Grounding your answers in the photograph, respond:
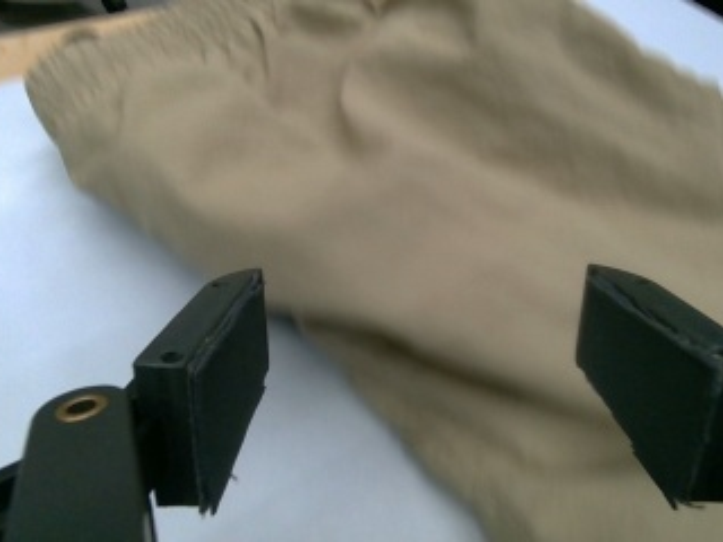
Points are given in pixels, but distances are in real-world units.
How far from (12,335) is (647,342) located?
0.21 m

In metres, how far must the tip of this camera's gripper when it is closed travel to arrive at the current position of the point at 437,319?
0.07

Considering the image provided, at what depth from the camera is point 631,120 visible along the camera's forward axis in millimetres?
244

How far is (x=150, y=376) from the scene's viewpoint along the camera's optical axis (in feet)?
0.22

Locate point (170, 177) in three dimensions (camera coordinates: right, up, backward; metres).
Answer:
(-0.076, 0.038, -0.198)

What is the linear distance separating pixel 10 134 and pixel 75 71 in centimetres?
5.9

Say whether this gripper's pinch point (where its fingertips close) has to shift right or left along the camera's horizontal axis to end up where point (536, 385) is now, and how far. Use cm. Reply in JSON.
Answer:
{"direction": "right", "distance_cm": 5.0}

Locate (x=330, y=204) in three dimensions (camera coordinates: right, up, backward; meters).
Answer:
(-0.012, 0.027, -0.201)

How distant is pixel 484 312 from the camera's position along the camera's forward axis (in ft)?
0.62

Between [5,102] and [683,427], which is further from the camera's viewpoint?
[5,102]

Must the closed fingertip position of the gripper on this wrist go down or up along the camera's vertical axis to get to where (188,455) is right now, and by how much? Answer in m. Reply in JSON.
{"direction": "down", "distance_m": 0.018}

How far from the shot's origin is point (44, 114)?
0.23 meters

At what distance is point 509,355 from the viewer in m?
0.18

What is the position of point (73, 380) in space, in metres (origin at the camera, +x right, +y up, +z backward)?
(-0.105, -0.040, -0.181)

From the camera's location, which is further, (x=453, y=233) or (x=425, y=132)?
(x=425, y=132)

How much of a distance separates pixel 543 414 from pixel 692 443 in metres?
0.11

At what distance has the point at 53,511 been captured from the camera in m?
0.05

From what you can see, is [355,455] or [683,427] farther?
[355,455]

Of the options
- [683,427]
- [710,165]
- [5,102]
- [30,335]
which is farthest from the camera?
[5,102]

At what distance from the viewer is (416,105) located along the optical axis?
0.25 meters

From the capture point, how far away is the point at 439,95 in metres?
0.25

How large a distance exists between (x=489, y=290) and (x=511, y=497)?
0.08 m

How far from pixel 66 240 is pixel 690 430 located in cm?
23.5

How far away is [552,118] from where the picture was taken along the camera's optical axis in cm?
24.3

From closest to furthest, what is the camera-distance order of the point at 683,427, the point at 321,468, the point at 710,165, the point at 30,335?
the point at 683,427, the point at 321,468, the point at 30,335, the point at 710,165

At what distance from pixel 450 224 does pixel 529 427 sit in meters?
0.09

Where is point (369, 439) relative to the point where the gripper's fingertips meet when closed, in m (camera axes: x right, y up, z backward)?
(-0.010, -0.052, -0.061)
